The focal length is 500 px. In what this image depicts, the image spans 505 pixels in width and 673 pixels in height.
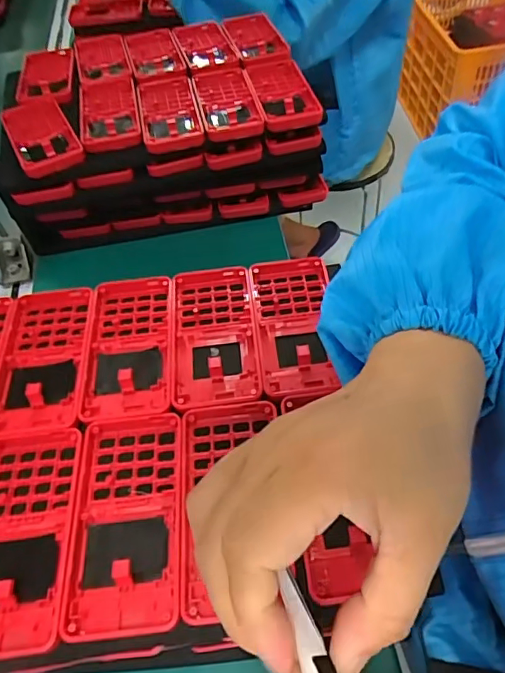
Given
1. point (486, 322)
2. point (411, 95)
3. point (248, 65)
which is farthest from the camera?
point (411, 95)

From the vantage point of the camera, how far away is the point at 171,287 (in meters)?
0.403

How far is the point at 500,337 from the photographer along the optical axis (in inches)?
8.22

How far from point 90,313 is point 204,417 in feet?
0.445

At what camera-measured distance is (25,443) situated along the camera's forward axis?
0.337 metres

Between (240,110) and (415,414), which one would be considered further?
(240,110)

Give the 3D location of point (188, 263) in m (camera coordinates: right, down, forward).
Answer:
(-0.085, -0.097, 0.667)

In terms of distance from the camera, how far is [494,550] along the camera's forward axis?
0.669ft

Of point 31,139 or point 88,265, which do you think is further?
point 88,265

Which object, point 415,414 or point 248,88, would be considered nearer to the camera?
point 415,414

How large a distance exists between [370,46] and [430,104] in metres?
1.091

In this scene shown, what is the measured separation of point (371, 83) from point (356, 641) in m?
0.941

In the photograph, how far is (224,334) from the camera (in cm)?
38.0

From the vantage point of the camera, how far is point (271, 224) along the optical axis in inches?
24.57

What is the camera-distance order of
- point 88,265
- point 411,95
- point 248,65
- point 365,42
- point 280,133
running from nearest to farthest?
point 280,133
point 248,65
point 88,265
point 365,42
point 411,95

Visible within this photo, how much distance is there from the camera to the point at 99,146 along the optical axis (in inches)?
20.59

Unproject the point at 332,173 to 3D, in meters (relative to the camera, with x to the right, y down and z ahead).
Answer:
(0.165, -0.336, 1.015)

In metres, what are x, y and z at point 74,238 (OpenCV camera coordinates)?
(-0.216, -0.120, 0.613)

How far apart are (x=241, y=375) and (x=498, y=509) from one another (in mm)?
191

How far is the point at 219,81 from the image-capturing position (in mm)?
577

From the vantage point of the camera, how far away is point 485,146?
266 millimetres

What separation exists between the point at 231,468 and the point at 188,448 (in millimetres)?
143

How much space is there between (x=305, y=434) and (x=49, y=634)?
0.197 meters
